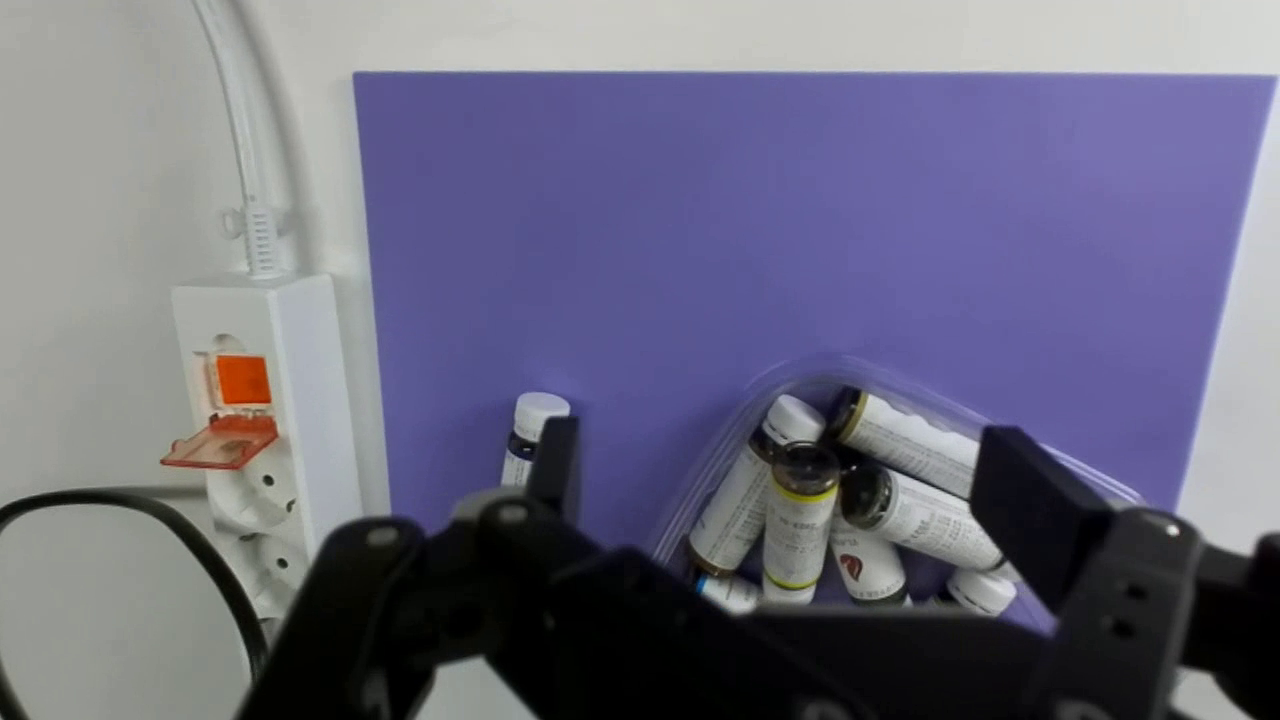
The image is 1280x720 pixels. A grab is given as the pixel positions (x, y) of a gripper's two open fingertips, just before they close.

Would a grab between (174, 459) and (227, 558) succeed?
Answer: Yes

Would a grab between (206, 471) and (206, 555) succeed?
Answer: Yes

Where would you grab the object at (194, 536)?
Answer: [[214, 492], [222, 548]]

